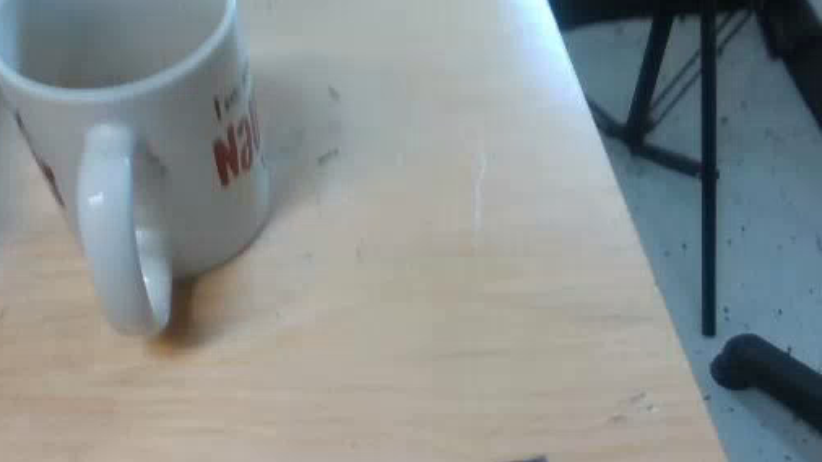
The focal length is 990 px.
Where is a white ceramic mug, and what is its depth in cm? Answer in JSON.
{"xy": [116, 52], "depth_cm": 37.3}
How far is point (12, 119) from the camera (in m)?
0.437
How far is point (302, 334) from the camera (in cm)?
36.0
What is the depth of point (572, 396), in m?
0.337
